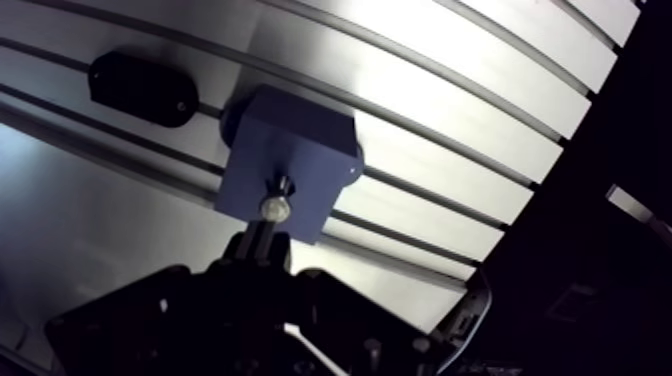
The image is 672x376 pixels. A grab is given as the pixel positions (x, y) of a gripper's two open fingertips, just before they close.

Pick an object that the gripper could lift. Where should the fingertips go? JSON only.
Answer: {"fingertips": [[134, 122], [151, 48]]}

